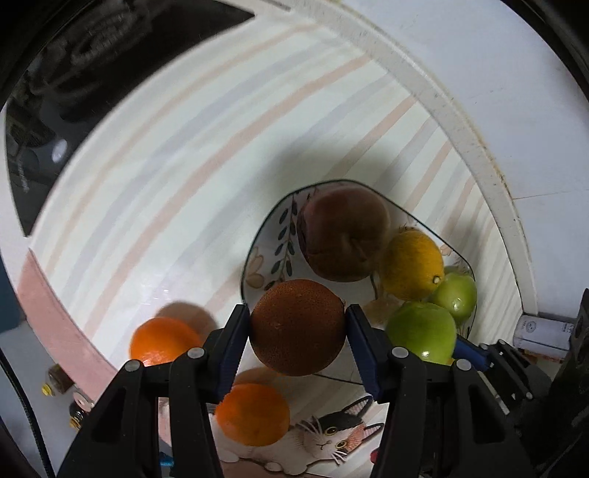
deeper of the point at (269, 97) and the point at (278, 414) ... The point at (269, 97)
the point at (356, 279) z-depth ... 0.146 metres
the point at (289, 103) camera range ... 0.188 metres
